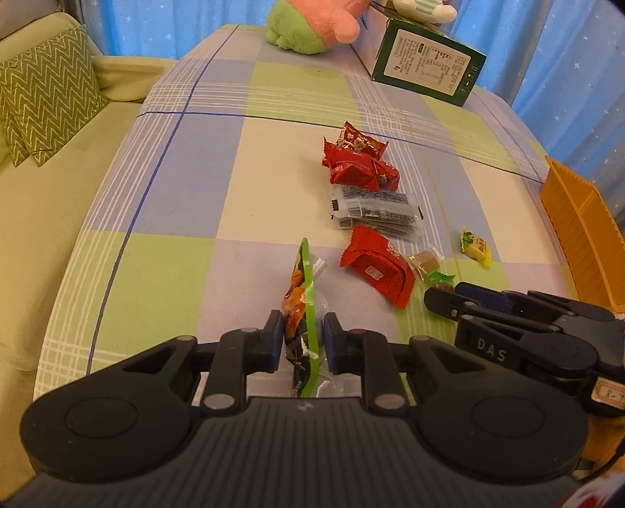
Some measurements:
* **farther of point 152,83 and point 524,176:** Point 152,83
* **measured depth of point 55,279:** 19.3 in
* **point 540,328 distance to camera:** 4.5 in
